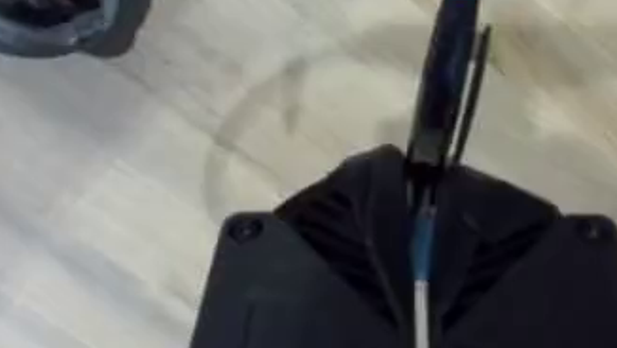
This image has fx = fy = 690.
dist the spot at pixel (195, 303) to the spot at pixel (228, 84), in inches? Answer: 5 inches
How far is it from the spot at pixel (44, 288) over to the spot at pixel (169, 265), in inches? Answer: 3 inches
The spot at pixel (44, 288) is less than 40 inches from camera, true? Answer: yes
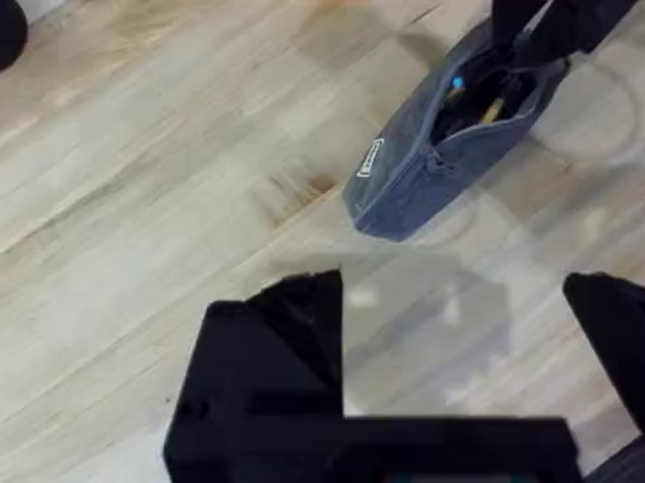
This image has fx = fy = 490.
dist the bag at (434, 169) to the spot at pixel (88, 32), in inches? Answer: 15 inches
How far is it from the spot at pixel (98, 140) over to the spot at pixel (395, 246), in inches? Answer: 12 inches
The spot at pixel (98, 140) is less than 30 inches from camera, true? Answer: yes
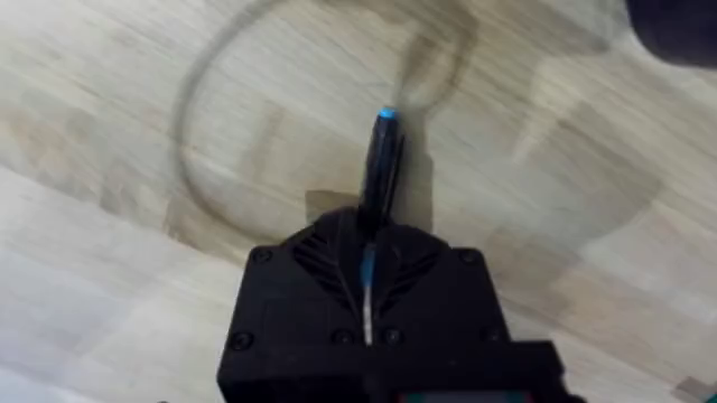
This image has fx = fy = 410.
dist the black pen at (381, 168) to the desk at (133, 269), in inches? Answer: 6 inches
How far is it from the spot at pixel (638, 129) over to the spot at pixel (448, 41), in inches? Answer: 4 inches
The desk at (133, 269) is less than 4 inches from camera, true? Answer: no
